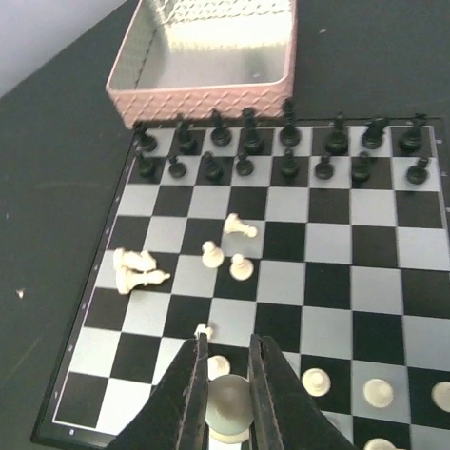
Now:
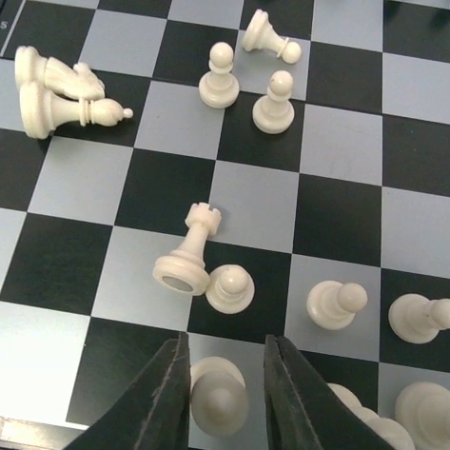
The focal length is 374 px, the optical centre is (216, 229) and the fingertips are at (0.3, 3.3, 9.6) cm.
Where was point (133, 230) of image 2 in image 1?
[171, 339]
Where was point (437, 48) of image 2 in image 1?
[340, 215]
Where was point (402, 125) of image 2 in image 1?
[316, 267]
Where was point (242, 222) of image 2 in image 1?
[226, 331]
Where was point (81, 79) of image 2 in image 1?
[144, 260]
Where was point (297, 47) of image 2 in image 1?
[254, 229]
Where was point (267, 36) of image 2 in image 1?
[236, 227]
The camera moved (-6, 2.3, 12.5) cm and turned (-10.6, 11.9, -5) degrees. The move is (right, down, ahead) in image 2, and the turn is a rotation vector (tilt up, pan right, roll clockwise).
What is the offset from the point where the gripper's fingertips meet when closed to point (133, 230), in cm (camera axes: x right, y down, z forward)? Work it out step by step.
Same point in image 1: (171, 339)
Lens distortion: small
Corrected for the turn = (171, 339) rotated by (10.6, -11.9, 5) degrees = (85, 263)
Shift in x = 85 - 133 = -48 px
Pixels from centre = 85 - 216 = -131 px
Depth = (focal length * move right - pixels from centre * move ahead) / shift = (374 * (-6) - (-131) * 12.5) / (-48) = (-2244 - (-1637.5)) / (-48) = -606.5 / (-48) = 12.6 cm
Right of the camera = (x - centre x) * depth / focal length = (133 - 216) * 12.6 / 374 = -2.8 cm
Down from the camera = (y - centre y) * depth / focal length = (230 - 229) * 12.6 / 374 = 0.0 cm
From the fingertips = (right, down, depth) - fingertips = (-2.8, 0.0, 12.6) - (0.3, 3.3, 9.6) = (-3.1, -3.3, 3.0) cm
Between the fingers? no
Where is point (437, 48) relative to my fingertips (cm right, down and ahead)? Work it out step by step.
Same point in image 1: (340, 215)
Lens distortion: small
Corrected for the turn = (340, 215) rotated by (10.6, -11.9, 5) degrees = (264, 154)
Shift in x = 264 - 437 = -173 px
Pixels from centre = 264 - 216 = 48 px
Depth = (focal length * move right - pixels from centre * move ahead) / shift = (374 * (-6) - 48 * 12.5) / (-173) = (-2244 - 600) / (-173) = -2844 / (-173) = 16.4 cm
Right of the camera ~ 9.8 cm
Down from the camera ~ -8.1 cm
From the fingertips = (right, down, depth) - fingertips = (9.8, -8.1, 16.4) - (0.3, 3.3, 9.6) = (9.5, -11.4, 6.8) cm
Between the fingers? no
